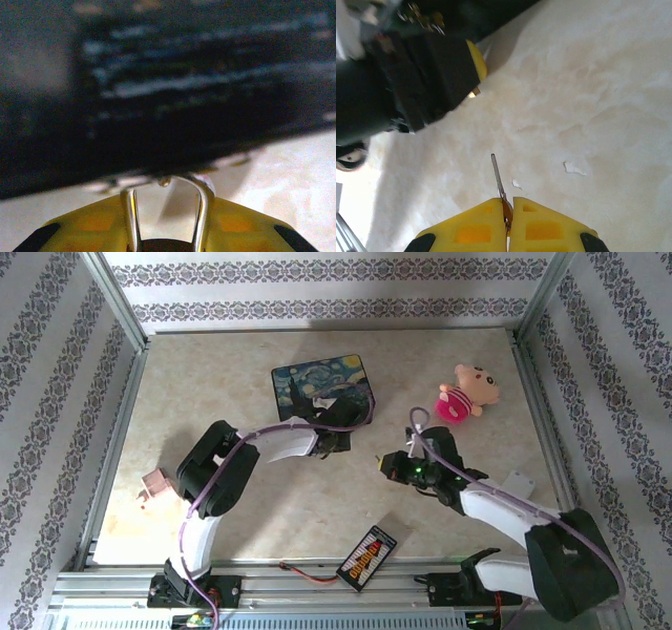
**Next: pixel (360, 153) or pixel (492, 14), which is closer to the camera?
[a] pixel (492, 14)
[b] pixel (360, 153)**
b

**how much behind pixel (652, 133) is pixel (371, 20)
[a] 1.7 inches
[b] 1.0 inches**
a

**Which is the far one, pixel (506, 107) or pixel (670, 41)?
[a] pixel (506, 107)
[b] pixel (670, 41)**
a

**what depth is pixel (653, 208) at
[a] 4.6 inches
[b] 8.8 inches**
a

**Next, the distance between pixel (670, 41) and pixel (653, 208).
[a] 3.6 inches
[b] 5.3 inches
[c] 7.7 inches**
a

